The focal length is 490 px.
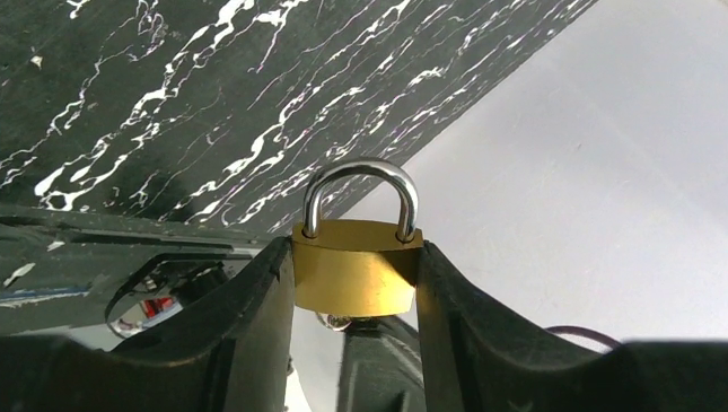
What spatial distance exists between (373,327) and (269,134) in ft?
0.909

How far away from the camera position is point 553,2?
23.93 inches

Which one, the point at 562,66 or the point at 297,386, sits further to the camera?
the point at 562,66

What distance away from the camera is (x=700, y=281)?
0.685m

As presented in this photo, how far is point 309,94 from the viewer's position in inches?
16.07

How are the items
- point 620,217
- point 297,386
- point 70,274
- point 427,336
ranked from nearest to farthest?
1. point 427,336
2. point 70,274
3. point 297,386
4. point 620,217

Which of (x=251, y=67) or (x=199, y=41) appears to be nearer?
(x=199, y=41)

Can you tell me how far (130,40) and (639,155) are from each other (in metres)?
0.712

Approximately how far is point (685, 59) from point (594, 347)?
1.474ft

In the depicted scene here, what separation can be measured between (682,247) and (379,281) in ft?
2.352

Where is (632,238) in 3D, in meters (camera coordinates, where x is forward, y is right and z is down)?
(0.711, 0.392, 0.048)

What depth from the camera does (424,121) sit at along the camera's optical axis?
2.191 feet

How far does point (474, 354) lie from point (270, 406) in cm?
5.3

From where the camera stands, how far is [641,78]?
73.1 cm

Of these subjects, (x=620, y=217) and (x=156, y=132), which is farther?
(x=620, y=217)

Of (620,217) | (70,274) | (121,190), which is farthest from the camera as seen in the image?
(620,217)

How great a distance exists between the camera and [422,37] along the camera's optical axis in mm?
456

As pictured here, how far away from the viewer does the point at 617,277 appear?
710mm

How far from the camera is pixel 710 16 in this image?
718mm

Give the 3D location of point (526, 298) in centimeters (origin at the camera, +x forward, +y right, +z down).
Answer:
(73.6, 24.4, 13.9)

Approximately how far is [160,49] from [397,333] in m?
0.199

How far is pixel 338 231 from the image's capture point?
0.145m

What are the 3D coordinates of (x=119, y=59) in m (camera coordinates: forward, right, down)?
(0.250, -0.127, -0.076)
